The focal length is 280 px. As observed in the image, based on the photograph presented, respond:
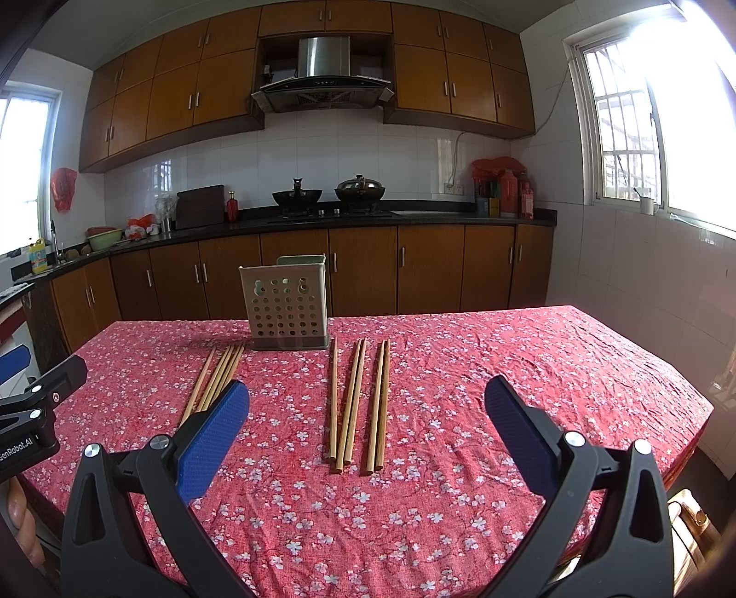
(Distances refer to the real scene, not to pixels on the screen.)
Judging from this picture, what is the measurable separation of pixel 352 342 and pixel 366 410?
170 millimetres

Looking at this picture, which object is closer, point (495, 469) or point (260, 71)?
point (495, 469)

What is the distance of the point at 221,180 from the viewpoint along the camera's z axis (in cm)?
174.0

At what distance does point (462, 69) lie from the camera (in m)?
1.372

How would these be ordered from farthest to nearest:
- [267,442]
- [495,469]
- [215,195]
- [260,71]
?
[215,195], [260,71], [267,442], [495,469]

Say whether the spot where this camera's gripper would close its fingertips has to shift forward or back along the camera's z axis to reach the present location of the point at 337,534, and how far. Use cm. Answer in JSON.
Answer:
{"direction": "forward", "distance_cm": 3.2}

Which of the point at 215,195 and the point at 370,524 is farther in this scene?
the point at 215,195

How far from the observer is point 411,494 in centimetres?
19.9

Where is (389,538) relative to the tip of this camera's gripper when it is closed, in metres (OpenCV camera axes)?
(0.016, 0.145, 0.028)

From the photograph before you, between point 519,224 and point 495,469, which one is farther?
point 519,224

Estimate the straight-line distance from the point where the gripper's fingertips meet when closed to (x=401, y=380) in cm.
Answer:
24.9

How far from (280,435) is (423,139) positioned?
6.964 feet

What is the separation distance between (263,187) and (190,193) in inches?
22.25

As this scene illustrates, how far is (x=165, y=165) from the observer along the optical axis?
1618 millimetres

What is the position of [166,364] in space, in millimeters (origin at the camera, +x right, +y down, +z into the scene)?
(-330, 108, 372)

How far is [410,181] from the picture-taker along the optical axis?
6.341ft

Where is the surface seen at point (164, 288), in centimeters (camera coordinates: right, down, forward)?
(-121.8, -6.4, 139.1)

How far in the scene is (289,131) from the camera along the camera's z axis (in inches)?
67.21

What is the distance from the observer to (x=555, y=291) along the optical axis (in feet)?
5.447

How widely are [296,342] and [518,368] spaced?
0.344 meters

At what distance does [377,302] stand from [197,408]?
136.0 cm

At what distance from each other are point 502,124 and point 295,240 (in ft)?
5.221

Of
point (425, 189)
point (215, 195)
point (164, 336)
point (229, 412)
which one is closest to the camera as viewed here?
point (229, 412)

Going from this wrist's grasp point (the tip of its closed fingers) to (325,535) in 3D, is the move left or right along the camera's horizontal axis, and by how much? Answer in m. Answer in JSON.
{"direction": "left", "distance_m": 0.033}

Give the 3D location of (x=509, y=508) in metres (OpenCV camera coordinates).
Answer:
(0.120, 0.176, 0.168)

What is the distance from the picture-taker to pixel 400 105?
143.6 cm

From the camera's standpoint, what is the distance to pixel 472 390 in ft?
1.088
